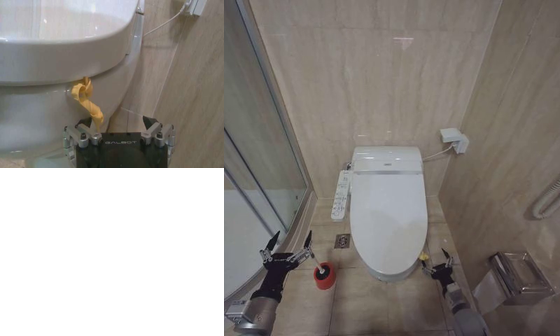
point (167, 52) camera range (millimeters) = 656
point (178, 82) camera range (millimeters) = 604
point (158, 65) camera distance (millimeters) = 676
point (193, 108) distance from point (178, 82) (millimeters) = 188
